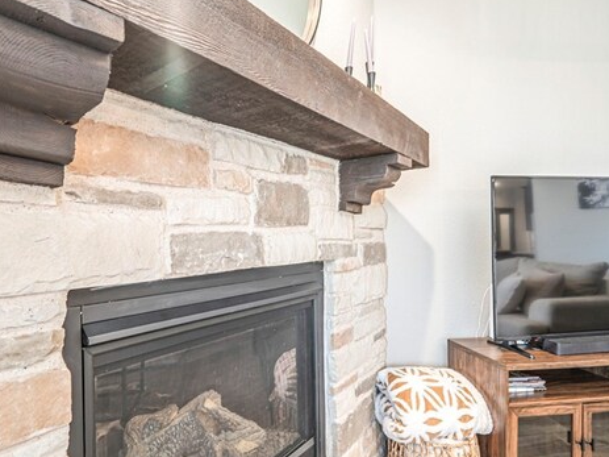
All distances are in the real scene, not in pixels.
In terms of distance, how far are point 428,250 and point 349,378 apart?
0.98 metres

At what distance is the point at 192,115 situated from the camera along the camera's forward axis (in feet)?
3.60

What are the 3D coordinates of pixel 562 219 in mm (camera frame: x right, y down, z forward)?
(1247, -41, 2324)

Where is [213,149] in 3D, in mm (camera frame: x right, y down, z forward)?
(-239, -205, 1169)

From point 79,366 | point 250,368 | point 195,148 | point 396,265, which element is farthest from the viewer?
point 396,265

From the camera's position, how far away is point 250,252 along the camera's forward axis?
127 centimetres

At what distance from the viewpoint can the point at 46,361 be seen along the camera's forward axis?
0.76 m

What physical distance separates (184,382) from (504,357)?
1506 millimetres

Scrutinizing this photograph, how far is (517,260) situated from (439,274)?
42cm

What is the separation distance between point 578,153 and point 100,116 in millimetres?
2759

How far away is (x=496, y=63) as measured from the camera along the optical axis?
269 cm

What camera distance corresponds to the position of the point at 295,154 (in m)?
1.54

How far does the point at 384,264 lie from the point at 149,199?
161 cm

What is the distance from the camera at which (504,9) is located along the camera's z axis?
2703 millimetres

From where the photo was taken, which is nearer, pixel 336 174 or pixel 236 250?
pixel 236 250

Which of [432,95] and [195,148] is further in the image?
[432,95]

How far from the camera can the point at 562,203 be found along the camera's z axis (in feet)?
7.65

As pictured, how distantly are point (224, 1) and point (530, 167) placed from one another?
93.3 inches

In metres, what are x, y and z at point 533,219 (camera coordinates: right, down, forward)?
(1.09, -0.04, 2.28)

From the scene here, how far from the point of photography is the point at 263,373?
1.52 metres

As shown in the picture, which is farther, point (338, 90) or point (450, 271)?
point (450, 271)

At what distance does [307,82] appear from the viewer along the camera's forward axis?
3.59 feet

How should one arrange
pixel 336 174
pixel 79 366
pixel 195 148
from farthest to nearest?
pixel 336 174 > pixel 195 148 > pixel 79 366
